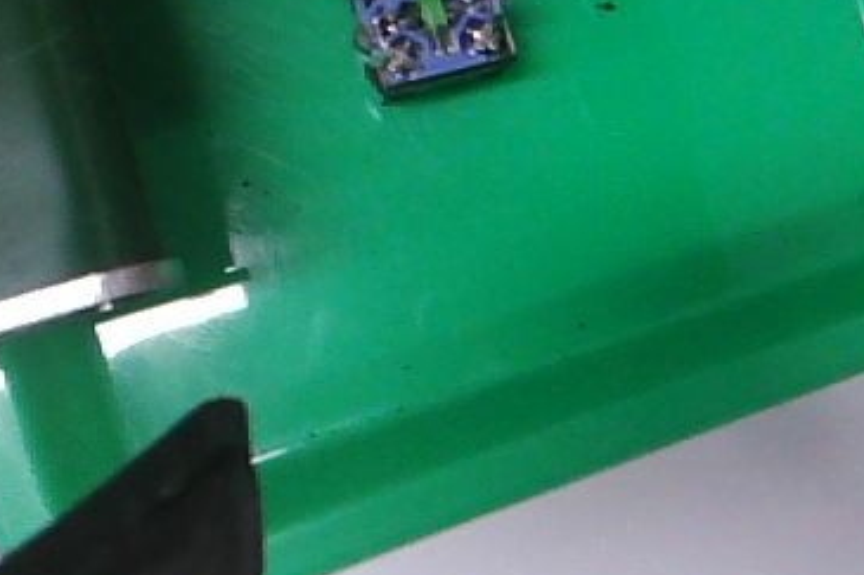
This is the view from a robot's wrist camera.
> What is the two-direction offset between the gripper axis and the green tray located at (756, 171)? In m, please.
Shift 0.043 meters right and 0.040 meters down.
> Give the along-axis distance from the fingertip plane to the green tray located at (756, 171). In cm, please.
Something like 19.5 centimeters.
